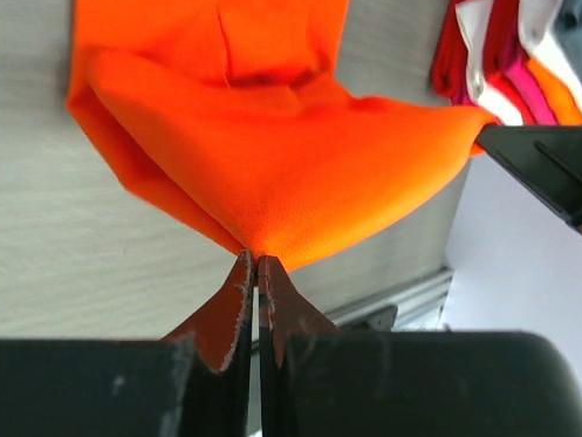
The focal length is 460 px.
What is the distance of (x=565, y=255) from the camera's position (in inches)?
28.30

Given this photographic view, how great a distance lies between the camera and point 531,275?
29.78 inches

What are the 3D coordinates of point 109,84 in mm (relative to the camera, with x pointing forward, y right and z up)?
(229, -93, 69)

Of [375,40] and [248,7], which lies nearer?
[248,7]

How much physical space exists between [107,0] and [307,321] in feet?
0.759

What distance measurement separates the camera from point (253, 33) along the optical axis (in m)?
0.309

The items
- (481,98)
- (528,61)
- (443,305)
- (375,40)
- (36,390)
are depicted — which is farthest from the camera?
(443,305)

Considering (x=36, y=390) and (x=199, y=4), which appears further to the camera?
(x=199, y=4)

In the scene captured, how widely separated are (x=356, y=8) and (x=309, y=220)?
0.289m

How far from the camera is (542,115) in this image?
56.9cm

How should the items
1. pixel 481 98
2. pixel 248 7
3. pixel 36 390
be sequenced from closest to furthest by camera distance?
1. pixel 36 390
2. pixel 248 7
3. pixel 481 98

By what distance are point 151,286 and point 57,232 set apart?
0.088 meters

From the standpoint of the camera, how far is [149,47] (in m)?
0.265

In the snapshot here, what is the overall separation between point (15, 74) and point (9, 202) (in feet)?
0.225

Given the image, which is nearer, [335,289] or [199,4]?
[199,4]

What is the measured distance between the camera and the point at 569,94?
0.534 metres

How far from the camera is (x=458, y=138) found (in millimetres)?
292

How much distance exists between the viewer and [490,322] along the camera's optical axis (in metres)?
0.812

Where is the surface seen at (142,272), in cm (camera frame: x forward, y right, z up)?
(32.7, -10.7, -3.9)

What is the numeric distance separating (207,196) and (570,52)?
1.440 ft

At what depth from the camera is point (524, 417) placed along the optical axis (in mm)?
32

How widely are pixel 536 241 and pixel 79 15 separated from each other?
2.387ft

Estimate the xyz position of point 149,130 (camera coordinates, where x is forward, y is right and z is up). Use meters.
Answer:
(0.217, -0.068, 0.042)
